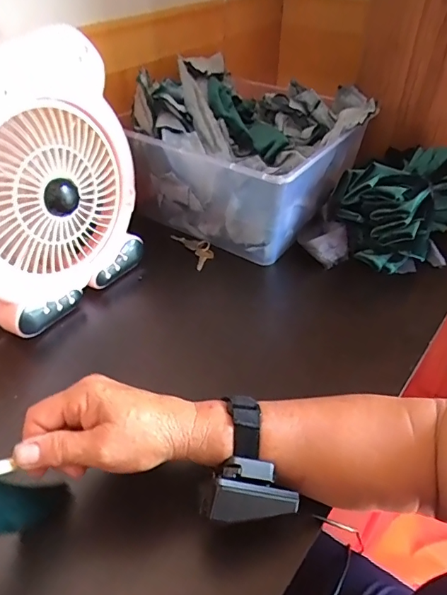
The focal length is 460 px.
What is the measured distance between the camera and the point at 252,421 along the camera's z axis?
1.136ft

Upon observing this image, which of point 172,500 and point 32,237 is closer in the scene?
point 172,500

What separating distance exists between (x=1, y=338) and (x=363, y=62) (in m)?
0.706

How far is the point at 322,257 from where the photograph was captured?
61.4cm

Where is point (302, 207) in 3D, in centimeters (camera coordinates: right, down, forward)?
(10.5, -12.0, 60.8)

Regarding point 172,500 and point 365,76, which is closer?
point 172,500

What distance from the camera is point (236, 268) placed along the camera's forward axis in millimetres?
626

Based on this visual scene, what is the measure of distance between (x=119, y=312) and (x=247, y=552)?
32.6 cm

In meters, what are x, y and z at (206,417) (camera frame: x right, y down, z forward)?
(-0.012, 0.090, 0.342)

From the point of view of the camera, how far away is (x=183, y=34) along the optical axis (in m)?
0.824

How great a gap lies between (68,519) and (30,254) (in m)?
0.264

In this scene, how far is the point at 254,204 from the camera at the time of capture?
566mm

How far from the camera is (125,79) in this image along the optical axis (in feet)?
2.119

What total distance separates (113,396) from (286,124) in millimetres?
482

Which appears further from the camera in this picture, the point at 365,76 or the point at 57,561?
the point at 365,76

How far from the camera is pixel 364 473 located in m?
0.340

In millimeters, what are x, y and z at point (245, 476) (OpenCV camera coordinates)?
(15, 127, 324)

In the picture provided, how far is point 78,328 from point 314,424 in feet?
1.070

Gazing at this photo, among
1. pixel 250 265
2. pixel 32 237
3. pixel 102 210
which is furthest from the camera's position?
pixel 250 265

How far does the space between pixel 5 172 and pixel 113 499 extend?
1.020ft

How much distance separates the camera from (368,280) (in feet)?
1.960

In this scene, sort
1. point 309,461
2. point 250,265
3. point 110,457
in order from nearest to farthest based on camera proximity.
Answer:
point 110,457
point 309,461
point 250,265

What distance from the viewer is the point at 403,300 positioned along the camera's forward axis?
56.4 centimetres
